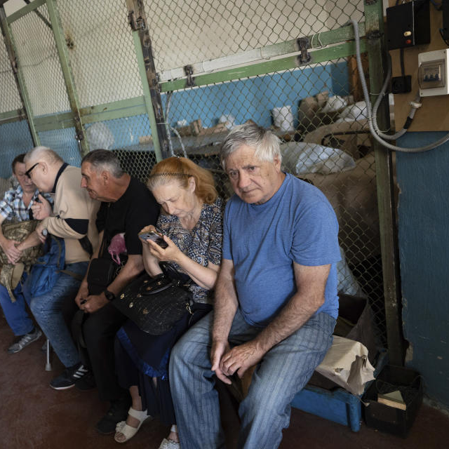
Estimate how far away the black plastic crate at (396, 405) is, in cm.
203.9
